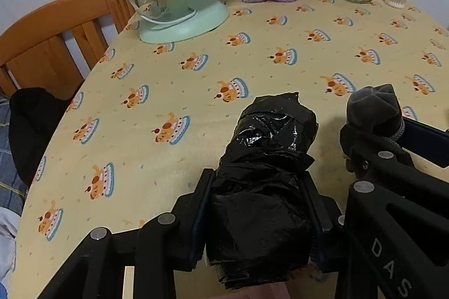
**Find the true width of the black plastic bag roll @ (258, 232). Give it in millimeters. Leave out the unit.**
39

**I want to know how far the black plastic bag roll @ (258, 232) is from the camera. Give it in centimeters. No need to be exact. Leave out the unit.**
7

